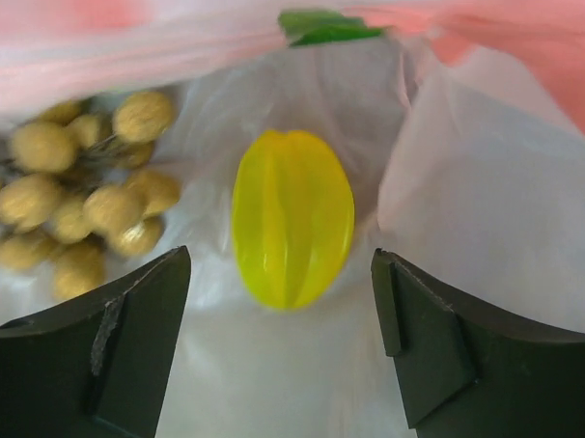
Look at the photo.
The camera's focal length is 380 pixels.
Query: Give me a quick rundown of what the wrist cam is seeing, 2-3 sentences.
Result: A bright yellow, ridged fruit sits on crumpled whitish plastic, with two black gripper fingers reaching in from the bottom. A cluster of small round tan fruits on stems is on the left. Translucent pink plastic runs across the top, with a bit of green near it.
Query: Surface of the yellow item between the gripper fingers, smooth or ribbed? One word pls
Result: Ribbed
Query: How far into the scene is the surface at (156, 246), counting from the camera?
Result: That's 21.9 cm.
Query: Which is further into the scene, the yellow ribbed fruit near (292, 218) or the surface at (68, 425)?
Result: The yellow ribbed fruit near (292, 218) is deeper.
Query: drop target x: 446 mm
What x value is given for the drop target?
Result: The drop target x is 446 mm.
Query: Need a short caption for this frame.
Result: Gripper approaching fruit on crumpled plastic
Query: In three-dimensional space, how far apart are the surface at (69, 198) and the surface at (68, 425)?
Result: 12.4 cm
